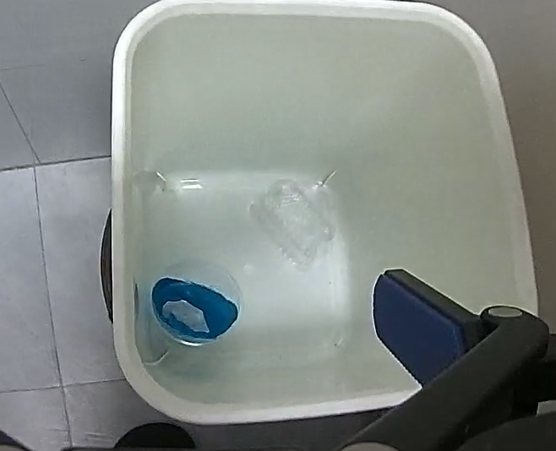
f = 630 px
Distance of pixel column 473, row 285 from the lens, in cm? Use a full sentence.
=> From where the picture was taken, pixel column 473, row 285 is about 35.8 cm away.
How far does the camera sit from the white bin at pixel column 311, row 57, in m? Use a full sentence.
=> Looking through the camera, the white bin at pixel column 311, row 57 is about 0.361 m away.
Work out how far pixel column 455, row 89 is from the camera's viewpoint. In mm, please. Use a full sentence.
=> Looking through the camera, pixel column 455, row 89 is about 353 mm away.
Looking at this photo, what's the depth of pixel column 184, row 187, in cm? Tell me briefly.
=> Pixel column 184, row 187 is at a depth of 50.7 cm.
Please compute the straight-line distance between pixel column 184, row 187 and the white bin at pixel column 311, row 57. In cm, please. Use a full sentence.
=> The real-world distance between pixel column 184, row 187 and the white bin at pixel column 311, row 57 is approximately 18.8 cm.
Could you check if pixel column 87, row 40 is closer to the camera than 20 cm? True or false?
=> false
